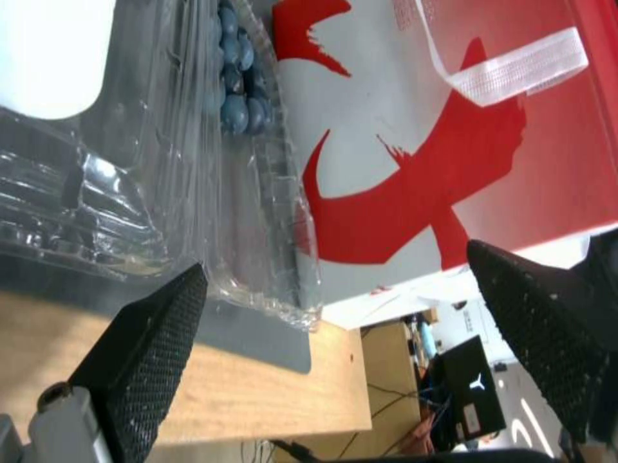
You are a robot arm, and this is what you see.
Of the point at (101, 326) and the point at (6, 169), the one farther from the camera is the point at (101, 326).
Of the point at (143, 363) and the point at (212, 400), the one farther from the camera is the point at (212, 400).
Of the point at (66, 365) and the point at (508, 233), the one farther from the camera is the point at (508, 233).
The range from the camera to the point at (546, 181) is 243 mm.
Between the point at (212, 400) and the point at (546, 181), the distance is 270 mm.
Measured point to point, the point at (6, 169) and the point at (508, 233) are 300 mm apart.
